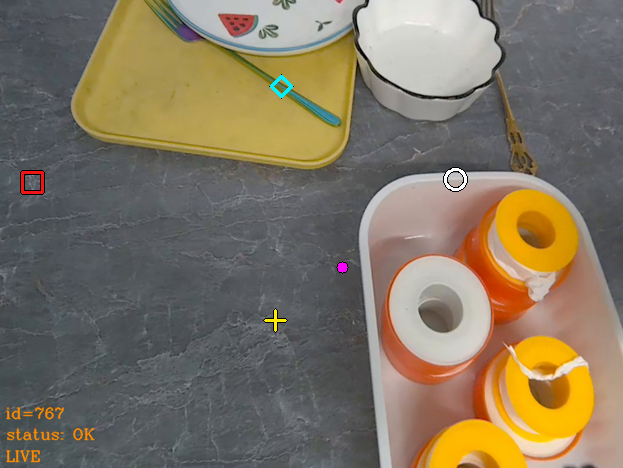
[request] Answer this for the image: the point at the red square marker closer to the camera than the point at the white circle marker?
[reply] no
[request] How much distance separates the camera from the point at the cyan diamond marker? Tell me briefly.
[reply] That's 42.4 centimetres.
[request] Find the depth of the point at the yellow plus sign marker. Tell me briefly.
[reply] I'd estimate 34.2 centimetres.
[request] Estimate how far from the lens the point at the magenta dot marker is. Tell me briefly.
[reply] That's 35.8 centimetres.
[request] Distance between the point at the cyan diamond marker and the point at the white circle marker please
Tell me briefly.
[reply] 19.0 centimetres
